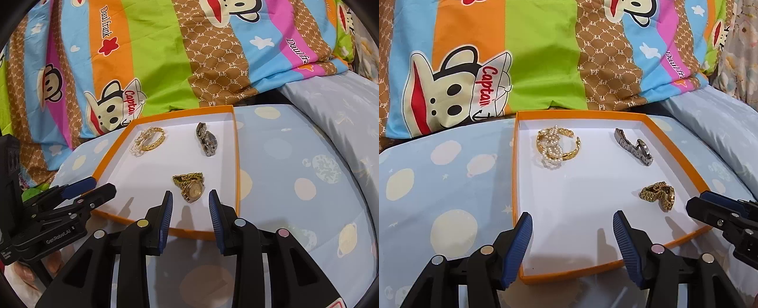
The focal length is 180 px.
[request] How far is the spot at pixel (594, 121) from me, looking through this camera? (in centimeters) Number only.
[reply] 26.8
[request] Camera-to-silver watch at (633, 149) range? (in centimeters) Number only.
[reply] 23.3
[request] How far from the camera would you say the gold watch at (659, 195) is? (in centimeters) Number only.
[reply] 17.8
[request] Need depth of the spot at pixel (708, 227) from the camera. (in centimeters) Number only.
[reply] 13.5
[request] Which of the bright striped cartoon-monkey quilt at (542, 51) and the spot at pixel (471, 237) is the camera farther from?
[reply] bright striped cartoon-monkey quilt at (542, 51)
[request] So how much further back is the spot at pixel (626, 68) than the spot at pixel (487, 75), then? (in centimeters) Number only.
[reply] 8.4
